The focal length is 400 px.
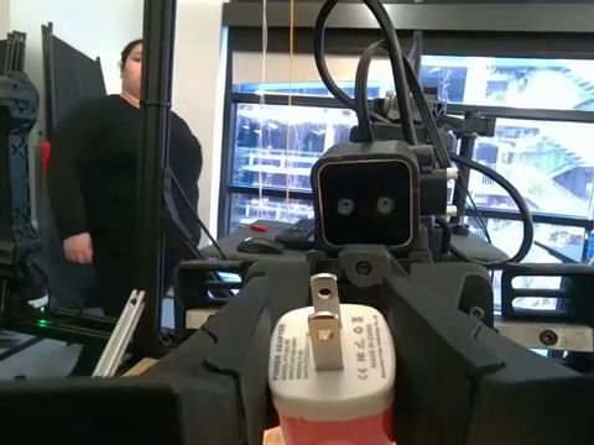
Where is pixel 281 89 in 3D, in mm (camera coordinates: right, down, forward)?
(-120, -1032, 3096)

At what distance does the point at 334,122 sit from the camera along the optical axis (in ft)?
10.16

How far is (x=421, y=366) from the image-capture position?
0.258 ft

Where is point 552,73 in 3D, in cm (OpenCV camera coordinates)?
(188.2, -109.8, 291.3)

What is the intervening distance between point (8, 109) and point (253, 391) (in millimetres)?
744

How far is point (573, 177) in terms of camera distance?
116.92 inches

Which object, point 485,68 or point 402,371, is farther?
point 485,68

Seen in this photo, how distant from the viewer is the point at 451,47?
9.695 ft

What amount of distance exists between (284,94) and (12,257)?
2689 millimetres

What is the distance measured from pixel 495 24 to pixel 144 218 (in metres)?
3.19

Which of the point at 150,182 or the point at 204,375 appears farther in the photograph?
the point at 150,182

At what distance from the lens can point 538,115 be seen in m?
2.95

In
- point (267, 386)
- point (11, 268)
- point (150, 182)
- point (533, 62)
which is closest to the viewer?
point (267, 386)

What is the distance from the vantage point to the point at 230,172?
3.21 m

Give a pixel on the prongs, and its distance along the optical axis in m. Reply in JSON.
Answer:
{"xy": [322, 324], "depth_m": 0.087}

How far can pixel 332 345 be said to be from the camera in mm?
86

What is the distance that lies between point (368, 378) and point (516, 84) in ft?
11.33

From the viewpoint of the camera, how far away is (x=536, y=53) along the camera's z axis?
2.90 metres
